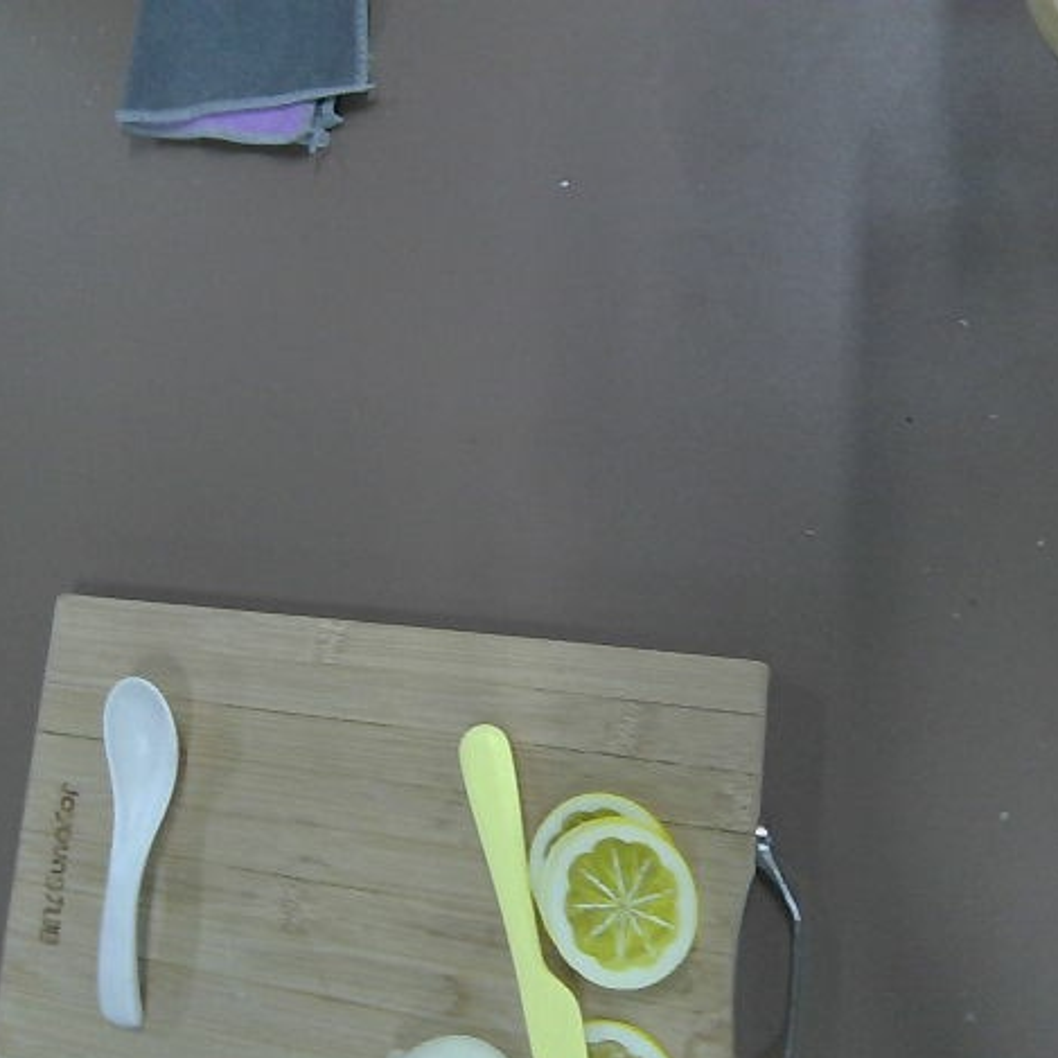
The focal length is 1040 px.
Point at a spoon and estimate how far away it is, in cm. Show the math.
Location: (143, 750)
Edges: (133, 1027), (142, 680)
Size in pixels = √((142 - 133)² + (1027 - 680)²) = 347 px
Real size ≈ 14.6 cm
Distance from the camera = focal length · real size / size in pixels = 1040 · 14.6 / 347 = 43.8 cm
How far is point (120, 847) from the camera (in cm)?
44.5
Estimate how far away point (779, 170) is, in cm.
44.2
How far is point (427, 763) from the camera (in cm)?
42.9
